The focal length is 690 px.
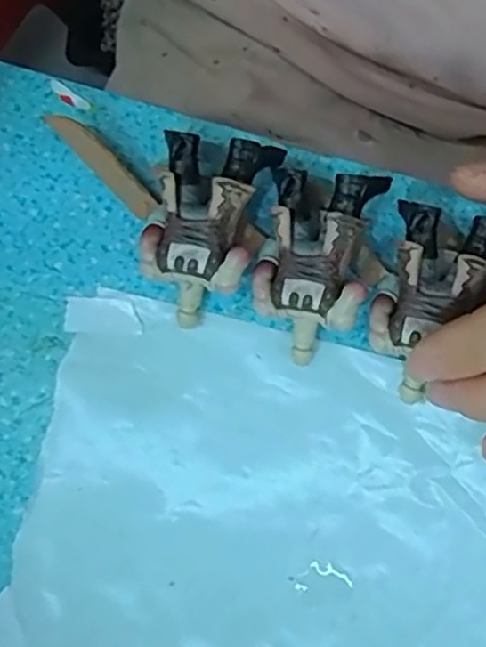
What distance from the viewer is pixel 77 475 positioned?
22.9cm

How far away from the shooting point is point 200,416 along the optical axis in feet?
0.744

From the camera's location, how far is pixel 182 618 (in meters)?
0.220

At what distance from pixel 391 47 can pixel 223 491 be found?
8.89 inches

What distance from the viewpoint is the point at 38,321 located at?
0.236m

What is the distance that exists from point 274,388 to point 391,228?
0.213ft

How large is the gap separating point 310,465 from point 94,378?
0.074 m

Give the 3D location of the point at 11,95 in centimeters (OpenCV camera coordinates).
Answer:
(-8.0, -7.9, 24.3)

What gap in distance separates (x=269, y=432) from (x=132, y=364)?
49 mm

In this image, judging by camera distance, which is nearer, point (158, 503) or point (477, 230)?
point (477, 230)

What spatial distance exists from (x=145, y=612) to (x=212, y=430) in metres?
0.056

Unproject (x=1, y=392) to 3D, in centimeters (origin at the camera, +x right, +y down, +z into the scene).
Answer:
(-7.6, 2.1, 23.5)

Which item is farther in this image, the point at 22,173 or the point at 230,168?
the point at 22,173

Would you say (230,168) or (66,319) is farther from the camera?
(66,319)

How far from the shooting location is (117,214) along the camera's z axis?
0.237 m

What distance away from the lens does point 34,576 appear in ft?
0.747

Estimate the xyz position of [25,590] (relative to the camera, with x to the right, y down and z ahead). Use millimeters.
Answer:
(-64, 79, 228)

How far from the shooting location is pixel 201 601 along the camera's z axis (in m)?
0.221

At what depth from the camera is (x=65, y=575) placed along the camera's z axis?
0.742ft

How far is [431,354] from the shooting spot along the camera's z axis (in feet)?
0.618

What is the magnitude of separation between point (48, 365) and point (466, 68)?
23.0cm
